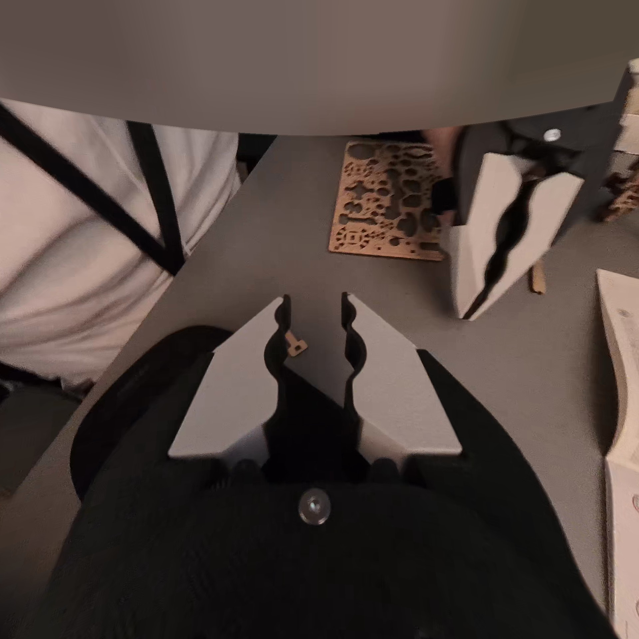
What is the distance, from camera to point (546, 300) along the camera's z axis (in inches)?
8.30

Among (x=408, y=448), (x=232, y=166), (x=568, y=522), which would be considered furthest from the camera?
(x=232, y=166)

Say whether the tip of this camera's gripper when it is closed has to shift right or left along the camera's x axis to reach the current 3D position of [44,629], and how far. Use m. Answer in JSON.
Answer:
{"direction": "left", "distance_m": 0.039}

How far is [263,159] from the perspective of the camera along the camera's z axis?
1.011 feet

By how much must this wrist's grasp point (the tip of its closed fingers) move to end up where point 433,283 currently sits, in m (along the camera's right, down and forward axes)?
(0.096, -0.017, 0.069)

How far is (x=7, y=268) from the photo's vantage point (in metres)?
0.16

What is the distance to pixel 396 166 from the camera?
288 millimetres

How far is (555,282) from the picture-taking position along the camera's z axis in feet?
0.71

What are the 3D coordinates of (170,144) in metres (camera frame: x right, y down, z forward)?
(-0.123, -0.144, 0.221)

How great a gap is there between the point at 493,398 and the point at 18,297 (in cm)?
32.6

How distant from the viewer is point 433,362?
8.9cm

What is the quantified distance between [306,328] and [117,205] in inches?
6.29

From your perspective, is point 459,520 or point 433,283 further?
point 433,283

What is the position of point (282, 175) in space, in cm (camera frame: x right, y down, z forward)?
(-4.1, -15.7, 29.3)

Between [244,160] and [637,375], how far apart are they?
0.55 metres

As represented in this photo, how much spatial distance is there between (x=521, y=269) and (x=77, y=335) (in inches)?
14.26

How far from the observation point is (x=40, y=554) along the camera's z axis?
150 mm

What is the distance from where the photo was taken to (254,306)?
0.22 meters

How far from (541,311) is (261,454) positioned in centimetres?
23.5

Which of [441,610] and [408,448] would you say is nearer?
[441,610]

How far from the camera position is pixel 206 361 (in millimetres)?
90

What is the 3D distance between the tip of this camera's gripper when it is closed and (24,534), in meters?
0.22

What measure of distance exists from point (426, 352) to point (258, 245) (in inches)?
7.81

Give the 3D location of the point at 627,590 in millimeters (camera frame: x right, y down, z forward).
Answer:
(154, 135, 134)

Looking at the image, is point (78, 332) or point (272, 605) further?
point (78, 332)

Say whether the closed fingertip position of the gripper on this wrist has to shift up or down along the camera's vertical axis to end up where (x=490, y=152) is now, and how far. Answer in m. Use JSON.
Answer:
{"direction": "up", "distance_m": 0.083}

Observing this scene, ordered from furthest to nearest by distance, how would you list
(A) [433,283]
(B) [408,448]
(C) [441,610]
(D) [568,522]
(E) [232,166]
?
(E) [232,166] → (A) [433,283] → (D) [568,522] → (B) [408,448] → (C) [441,610]
